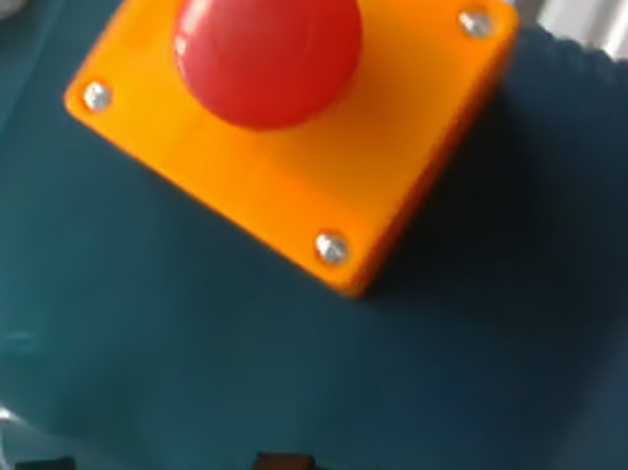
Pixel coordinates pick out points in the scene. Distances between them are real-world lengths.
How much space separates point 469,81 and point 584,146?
6.9 cm

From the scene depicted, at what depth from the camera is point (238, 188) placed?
0.247m

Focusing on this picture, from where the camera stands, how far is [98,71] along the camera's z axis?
0.836 feet

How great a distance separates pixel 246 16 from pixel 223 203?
0.141 ft

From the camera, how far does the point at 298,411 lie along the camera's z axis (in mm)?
302

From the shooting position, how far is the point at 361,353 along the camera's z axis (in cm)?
30.2

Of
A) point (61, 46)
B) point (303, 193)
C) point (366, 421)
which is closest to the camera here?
point (303, 193)

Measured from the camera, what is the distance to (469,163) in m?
0.305

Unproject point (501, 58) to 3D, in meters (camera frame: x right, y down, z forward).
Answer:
(0.041, -0.039, 0.253)

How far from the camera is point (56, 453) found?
30.6 cm

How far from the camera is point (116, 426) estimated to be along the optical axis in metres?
0.307

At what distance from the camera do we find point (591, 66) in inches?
12.00

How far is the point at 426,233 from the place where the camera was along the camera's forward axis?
30.4 cm

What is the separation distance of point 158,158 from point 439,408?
0.335ft

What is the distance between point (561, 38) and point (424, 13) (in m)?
0.072

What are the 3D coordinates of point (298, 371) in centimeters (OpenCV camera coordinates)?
(-0.4, 3.6, 30.3)

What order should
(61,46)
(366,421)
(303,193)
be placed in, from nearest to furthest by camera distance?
1. (303,193)
2. (366,421)
3. (61,46)

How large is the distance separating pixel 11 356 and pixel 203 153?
0.102 meters

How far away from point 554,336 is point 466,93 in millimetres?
82

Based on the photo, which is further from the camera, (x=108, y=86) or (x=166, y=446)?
(x=166, y=446)

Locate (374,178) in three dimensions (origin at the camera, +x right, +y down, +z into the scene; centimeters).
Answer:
(1.3, -1.2, 24.4)

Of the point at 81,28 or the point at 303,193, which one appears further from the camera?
the point at 81,28

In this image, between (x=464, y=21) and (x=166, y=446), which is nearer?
(x=464, y=21)
